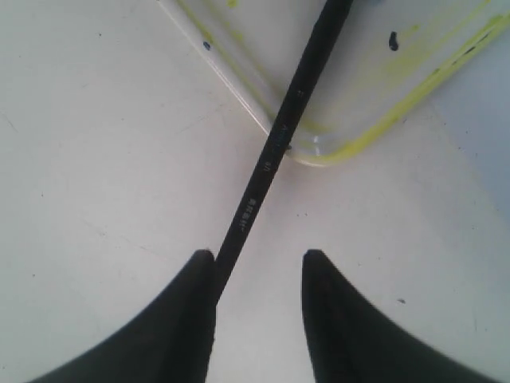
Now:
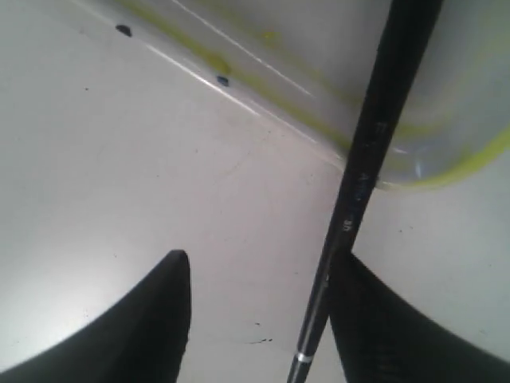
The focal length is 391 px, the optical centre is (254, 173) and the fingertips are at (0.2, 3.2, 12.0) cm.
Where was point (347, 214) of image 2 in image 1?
[269, 156]
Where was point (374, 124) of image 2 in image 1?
[296, 90]
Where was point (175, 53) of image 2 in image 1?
[180, 19]
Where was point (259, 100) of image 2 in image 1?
[226, 70]
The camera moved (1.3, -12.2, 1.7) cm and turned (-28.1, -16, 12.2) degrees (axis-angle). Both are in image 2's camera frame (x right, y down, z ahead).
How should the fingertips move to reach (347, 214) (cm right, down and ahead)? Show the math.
Match in image 1: (269, 156)
Lens distortion: small
Without the rotation = (269, 156) rotated by (28.1, 16, -12.2) degrees = (367, -83)
Shift in y = -83 - 214 = -297 px
Pixels from centre = -83 - 173 = -256 px
Depth = (focal length * move down - pixels from centre * move ahead) / shift = (391 * (-12.2) - (-256) * 1.7) / (-297) = (-4770.2 - (-435.2)) / (-297) = -4335 / (-297) = 14.6 cm
Right of the camera = (x - centre x) * depth / focal length = (347 - 254) * 14.6 / 391 = 3.5 cm
Down from the camera = (y - centre y) * depth / focal length = (214 - 173) * 14.6 / 391 = 1.5 cm
Offset = (right, down, depth) - fingertips = (3.5, 1.5, 14.6) - (0.2, 3.2, 12.0) = (3.3, -1.7, 2.6) cm
Is that point where the fingertips would close? no
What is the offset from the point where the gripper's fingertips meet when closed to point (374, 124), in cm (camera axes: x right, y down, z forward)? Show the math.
Match in image 1: (296, 90)
Lens distortion: small
Without the rotation = (296, 90) rotated by (28.1, 16, -12.2) degrees = (393, -200)
Shift in y = -200 - 124 = -324 px
Pixels from centre = -200 - 173 = -373 px
Depth = (focal length * move down - pixels from centre * move ahead) / shift = (391 * (-12.2) - (-373) * 1.7) / (-324) = (-4770.2 - (-634.1)) / (-324) = -4136.1 / (-324) = 12.8 cm
Right of the camera = (x - centre x) * depth / focal length = (374 - 254) * 12.8 / 391 = 3.9 cm
Down from the camera = (y - centre y) * depth / focal length = (124 - 173) * 12.8 / 391 = -1.6 cm
Offset = (right, down, depth) - fingertips = (3.9, -1.6, 12.8) - (0.2, 3.2, 12.0) = (3.7, -4.8, 0.8) cm
Is that point where the fingertips would close? no
